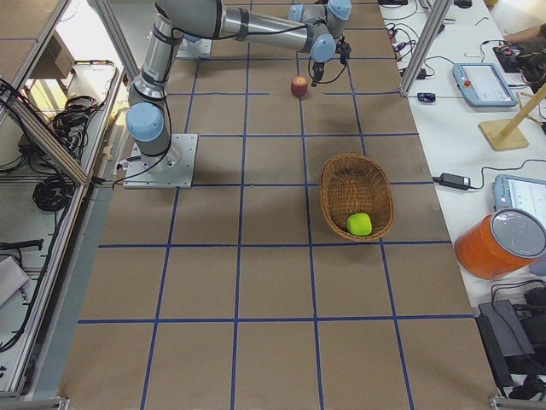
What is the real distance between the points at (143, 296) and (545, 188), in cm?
152.8
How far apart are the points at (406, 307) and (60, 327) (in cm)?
176.1
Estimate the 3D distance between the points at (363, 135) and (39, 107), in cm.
240.2
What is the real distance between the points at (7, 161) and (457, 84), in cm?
271.2
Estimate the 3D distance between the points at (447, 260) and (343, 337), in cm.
43.5
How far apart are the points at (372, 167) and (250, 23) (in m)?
0.635
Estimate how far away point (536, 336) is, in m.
0.897
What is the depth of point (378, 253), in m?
1.049
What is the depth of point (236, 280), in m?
1.006
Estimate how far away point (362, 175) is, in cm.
117.8
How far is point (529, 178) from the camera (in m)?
1.264
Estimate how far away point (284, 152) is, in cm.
126.0
